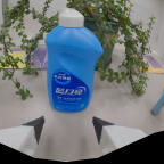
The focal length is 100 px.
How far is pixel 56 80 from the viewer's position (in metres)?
0.146

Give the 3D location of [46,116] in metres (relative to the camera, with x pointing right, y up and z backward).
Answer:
(-0.074, -0.076, -0.195)

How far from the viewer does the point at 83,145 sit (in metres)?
0.162

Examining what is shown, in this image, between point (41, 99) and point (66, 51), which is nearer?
point (66, 51)

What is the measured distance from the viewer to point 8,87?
0.756 ft

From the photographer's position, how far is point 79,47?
0.113 meters

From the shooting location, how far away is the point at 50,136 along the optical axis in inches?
6.51

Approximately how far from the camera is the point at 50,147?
14.8 centimetres

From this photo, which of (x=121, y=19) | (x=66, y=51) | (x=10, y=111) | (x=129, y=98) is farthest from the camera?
(x=129, y=98)

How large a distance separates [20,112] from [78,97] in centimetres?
13.6

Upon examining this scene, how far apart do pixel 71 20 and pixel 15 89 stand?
23.6cm

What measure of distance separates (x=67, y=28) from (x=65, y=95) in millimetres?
106

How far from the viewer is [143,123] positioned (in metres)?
0.204

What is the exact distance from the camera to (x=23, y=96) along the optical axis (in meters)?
0.210

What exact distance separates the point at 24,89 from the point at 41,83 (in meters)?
0.052

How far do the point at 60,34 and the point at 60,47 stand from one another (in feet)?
0.050

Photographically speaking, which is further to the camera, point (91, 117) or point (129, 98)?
point (129, 98)

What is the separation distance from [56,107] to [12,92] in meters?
0.138

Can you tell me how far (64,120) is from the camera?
0.197 m

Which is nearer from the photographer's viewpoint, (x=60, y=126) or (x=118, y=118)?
(x=60, y=126)

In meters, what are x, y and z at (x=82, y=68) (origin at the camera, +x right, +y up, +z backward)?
(0.001, 0.018, -0.139)

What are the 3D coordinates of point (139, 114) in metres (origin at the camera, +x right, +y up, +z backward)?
(0.159, -0.090, -0.225)

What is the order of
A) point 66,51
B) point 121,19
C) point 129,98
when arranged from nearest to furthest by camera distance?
point 66,51 → point 121,19 → point 129,98
